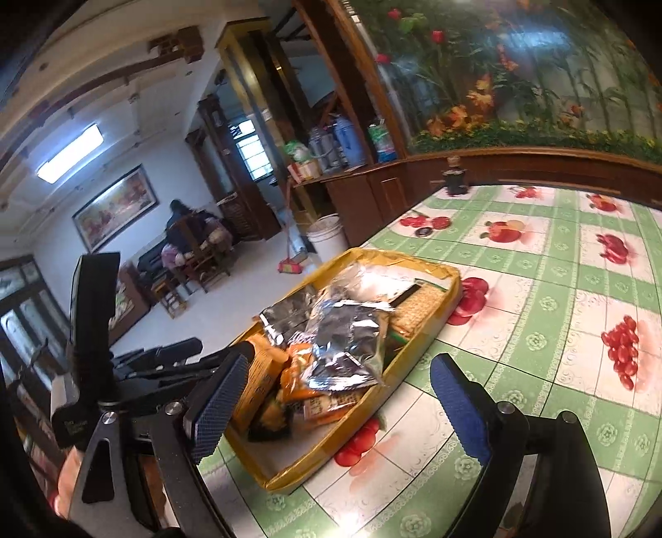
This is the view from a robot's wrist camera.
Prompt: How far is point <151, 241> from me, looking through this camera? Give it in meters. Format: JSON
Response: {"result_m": 3.886}

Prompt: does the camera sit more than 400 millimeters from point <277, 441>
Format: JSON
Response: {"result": false}

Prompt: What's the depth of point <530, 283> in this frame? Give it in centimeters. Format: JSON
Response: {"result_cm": 24.6}

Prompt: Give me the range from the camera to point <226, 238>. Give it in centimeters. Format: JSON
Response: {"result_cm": 323.1}

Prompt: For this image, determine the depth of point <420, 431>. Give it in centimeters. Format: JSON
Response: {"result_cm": 17.6}

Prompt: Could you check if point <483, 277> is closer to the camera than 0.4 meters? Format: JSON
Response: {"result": true}

